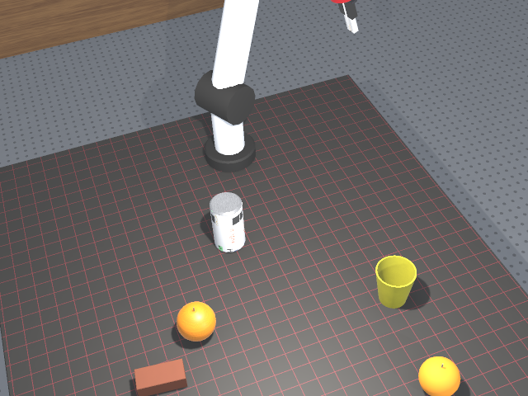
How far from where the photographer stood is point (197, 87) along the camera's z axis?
156.0 cm

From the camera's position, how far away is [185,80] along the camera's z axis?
10.382 ft

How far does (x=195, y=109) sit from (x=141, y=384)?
1911 mm

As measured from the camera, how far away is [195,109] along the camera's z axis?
3.013 metres

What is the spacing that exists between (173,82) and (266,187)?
167.2cm

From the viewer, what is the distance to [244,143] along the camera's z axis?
1.679 metres

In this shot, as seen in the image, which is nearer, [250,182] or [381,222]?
[381,222]

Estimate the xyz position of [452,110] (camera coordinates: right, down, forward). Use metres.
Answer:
(0.788, -0.364, 2.930)

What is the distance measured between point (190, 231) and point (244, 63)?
382 mm

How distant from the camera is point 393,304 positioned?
135.5 cm

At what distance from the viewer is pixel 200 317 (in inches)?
50.88

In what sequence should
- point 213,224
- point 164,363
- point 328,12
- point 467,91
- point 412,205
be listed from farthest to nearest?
1. point 328,12
2. point 467,91
3. point 412,205
4. point 213,224
5. point 164,363

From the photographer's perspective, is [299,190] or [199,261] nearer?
[199,261]

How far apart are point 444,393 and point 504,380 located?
13.4 centimetres

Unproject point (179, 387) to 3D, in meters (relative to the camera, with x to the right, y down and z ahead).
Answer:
(-0.152, 0.341, 1.261)

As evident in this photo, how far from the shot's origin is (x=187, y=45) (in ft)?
11.032

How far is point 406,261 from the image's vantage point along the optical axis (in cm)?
134.7
